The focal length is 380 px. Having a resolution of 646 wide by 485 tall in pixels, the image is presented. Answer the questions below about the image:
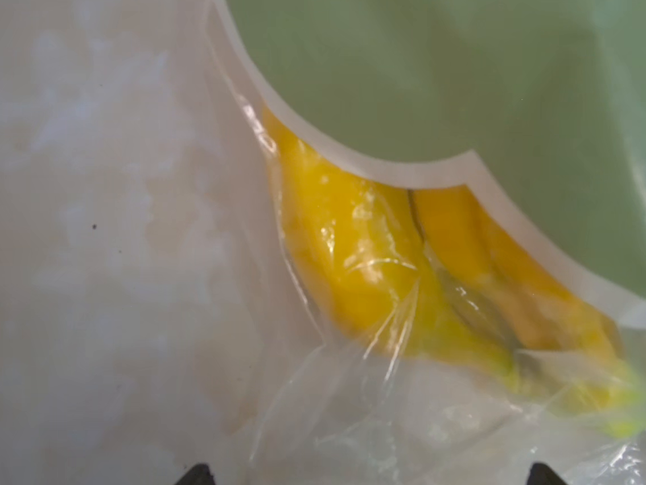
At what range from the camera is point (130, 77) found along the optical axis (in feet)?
0.482

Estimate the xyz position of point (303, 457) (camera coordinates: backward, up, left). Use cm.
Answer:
(-12.5, -6.7, 0.6)

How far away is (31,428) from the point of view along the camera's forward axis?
0.120m

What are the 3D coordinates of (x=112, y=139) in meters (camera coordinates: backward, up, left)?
(-0.142, 0.032, 0.069)

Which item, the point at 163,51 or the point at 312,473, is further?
the point at 163,51

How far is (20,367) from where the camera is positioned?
123 mm

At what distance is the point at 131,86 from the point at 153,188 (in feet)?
0.116

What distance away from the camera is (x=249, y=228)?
5.53 inches

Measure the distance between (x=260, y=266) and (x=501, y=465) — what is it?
11.3 centimetres

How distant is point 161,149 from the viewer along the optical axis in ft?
0.469

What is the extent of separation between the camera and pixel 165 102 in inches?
5.77

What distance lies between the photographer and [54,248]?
0.132 m

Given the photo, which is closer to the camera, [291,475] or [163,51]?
[291,475]

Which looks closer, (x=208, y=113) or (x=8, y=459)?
(x=8, y=459)

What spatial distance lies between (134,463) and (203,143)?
0.327 feet

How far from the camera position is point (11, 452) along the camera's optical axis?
4.65 inches

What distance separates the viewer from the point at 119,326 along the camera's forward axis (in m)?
0.129

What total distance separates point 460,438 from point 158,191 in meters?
0.134

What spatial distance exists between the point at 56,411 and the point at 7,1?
12.7 cm

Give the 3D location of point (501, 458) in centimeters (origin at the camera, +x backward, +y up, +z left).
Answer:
(-13.2, -7.6, -6.7)

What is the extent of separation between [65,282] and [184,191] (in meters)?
0.044
